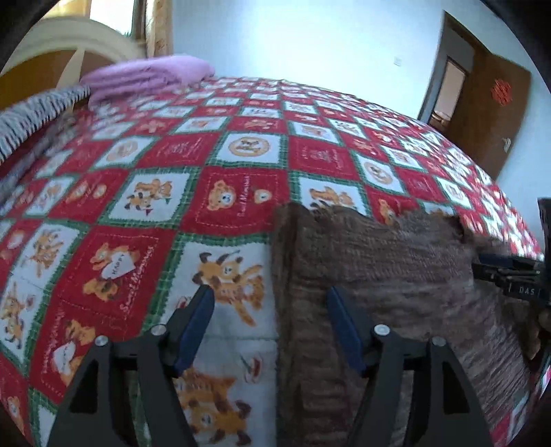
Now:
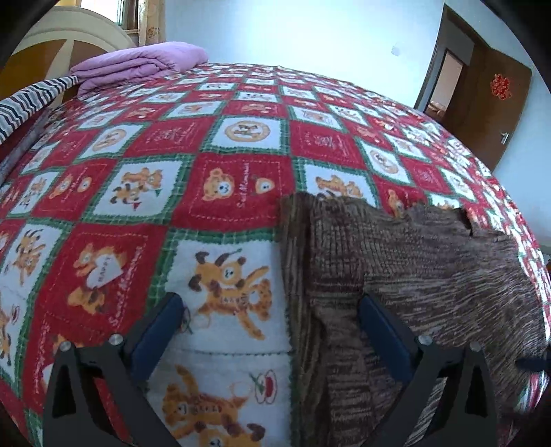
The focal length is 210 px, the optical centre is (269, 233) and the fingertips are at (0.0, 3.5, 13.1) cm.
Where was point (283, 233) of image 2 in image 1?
[274, 238]
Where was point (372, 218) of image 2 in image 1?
[360, 225]
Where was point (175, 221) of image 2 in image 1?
[183, 227]
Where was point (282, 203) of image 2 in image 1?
[275, 212]
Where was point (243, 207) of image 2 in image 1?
[242, 215]
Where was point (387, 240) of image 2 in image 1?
[371, 246]
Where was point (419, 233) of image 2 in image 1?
[406, 240]
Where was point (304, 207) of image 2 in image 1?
[293, 216]
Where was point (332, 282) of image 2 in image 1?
[311, 280]
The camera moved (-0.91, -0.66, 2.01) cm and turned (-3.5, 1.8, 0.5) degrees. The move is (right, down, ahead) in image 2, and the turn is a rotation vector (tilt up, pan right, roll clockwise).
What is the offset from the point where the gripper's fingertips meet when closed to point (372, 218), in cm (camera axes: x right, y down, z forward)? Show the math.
Same point in image 1: (360, 225)
Lens distortion: too large to triangulate
Depth by eye ≈ 15.1 cm
Right of the camera ≈ 8.1 cm
Down from the camera ≈ -1.2 cm
From the fingertips = (right, down, depth) − fingertips = (8.1, -1.2, 15.1) − (0.0, 3.5, 13.1) = (8.1, -4.7, 2.0) cm
Between the fingers? no
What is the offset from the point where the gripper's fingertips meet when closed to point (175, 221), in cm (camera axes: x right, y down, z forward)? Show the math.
Same point in image 1: (183, 227)
Lens distortion: small
Without the rotation = (183, 227) rotated by (3.5, -1.8, -0.5) degrees = (175, 215)
Disparity in y = 215 − 221 = -6 px, too small to triangulate
Depth by eye ≈ 14.1 cm
Right of the camera ≈ -6.8 cm
Down from the camera ≈ -0.8 cm
From the fingertips = (right, down, depth) − fingertips = (-6.8, -0.8, 14.1) − (0.0, 3.5, 13.1) = (-6.8, -4.3, 1.0) cm
Between the fingers? no
